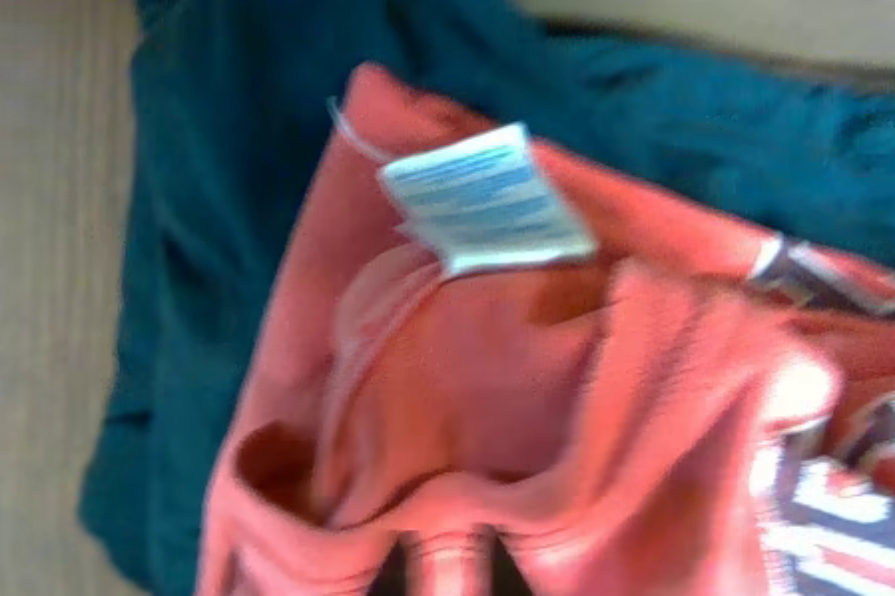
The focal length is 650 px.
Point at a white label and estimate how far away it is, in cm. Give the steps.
Position in the image: (493, 218)
Edge pixels: (410, 234), (553, 189)
Span in the image = sqrt((553 - 410)^2 + (234 - 189)^2) = 150 px
Real span ≈ 3.4 cm
Depth = focal length * real span / span in the image = 650 * 3.4 / 150 = 14.7 cm
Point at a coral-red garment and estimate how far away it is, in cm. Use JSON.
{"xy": [704, 407], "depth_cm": 12.6}
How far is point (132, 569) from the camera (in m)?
0.283
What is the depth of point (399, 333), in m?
0.145
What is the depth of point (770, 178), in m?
0.181
